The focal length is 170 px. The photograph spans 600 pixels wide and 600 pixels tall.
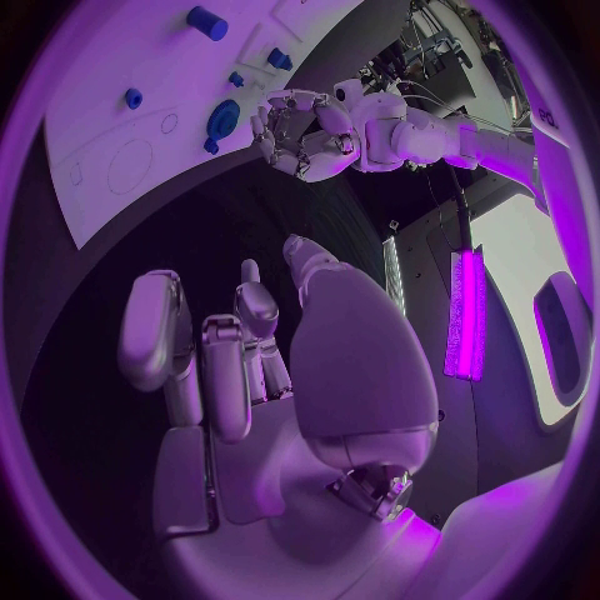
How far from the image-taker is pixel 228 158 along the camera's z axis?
1.085 feet

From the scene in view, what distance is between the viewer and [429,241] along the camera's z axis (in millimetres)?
1915

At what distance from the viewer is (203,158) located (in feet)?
0.739

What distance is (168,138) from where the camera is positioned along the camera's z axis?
0.135 m

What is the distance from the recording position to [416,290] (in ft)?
5.703

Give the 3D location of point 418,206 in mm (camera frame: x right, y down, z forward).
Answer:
(2078, -1238, 2211)

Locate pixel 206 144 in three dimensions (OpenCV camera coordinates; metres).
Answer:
(-0.141, -0.197, 0.202)

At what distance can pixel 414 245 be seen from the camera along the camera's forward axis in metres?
2.139

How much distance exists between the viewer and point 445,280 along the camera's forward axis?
1.453 metres

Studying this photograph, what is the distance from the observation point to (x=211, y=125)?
0.176 meters

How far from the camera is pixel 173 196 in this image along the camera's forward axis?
0.227 metres
